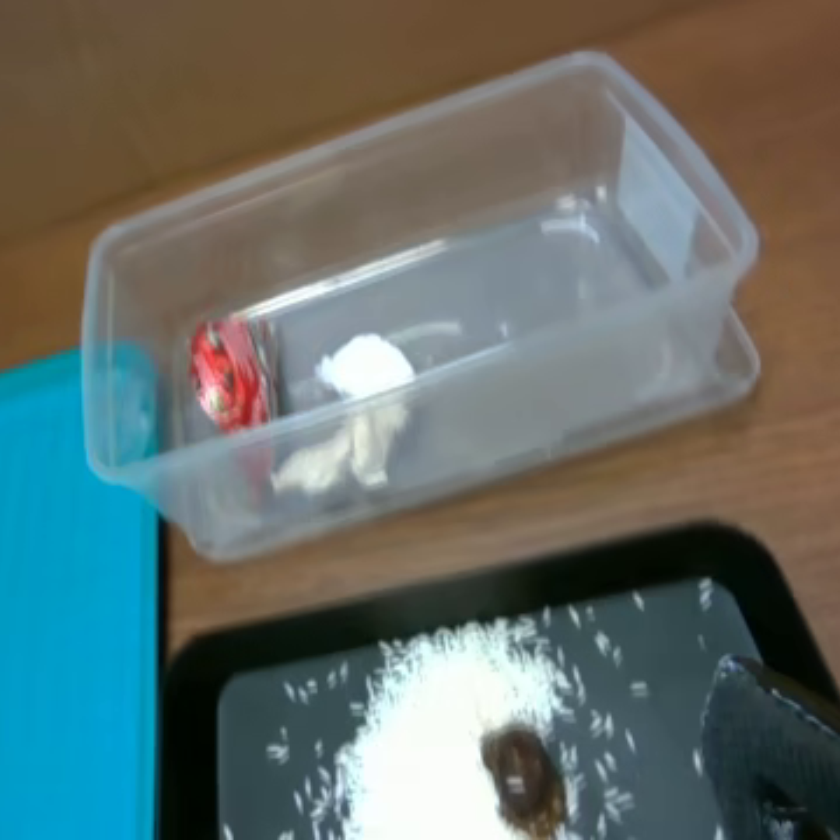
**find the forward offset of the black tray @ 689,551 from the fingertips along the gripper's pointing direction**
20.7 cm forward.

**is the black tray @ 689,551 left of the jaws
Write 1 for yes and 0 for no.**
0

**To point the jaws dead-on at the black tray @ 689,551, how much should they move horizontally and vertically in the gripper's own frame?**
15.3 cm right, 12.1 cm down.

